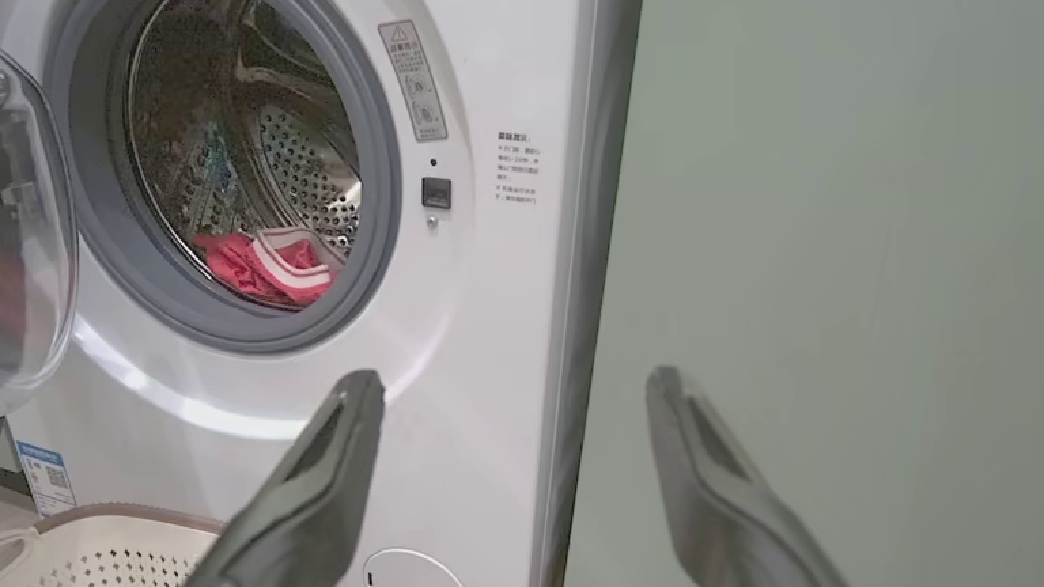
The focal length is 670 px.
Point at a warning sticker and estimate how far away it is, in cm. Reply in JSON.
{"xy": [398, 36], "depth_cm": 47.8}
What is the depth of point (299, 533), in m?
0.079
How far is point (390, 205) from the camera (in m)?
0.535
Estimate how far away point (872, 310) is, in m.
0.466
